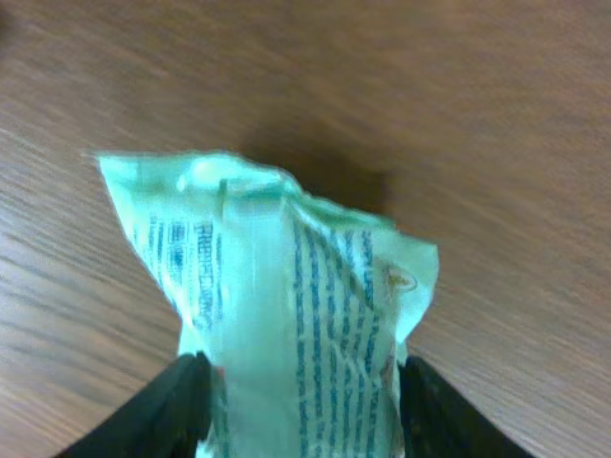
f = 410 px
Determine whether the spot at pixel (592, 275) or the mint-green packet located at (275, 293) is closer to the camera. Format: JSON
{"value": "mint-green packet located at (275, 293)"}

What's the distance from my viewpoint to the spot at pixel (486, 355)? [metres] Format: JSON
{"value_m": 0.121}

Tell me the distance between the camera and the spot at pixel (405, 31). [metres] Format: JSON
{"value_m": 0.114}

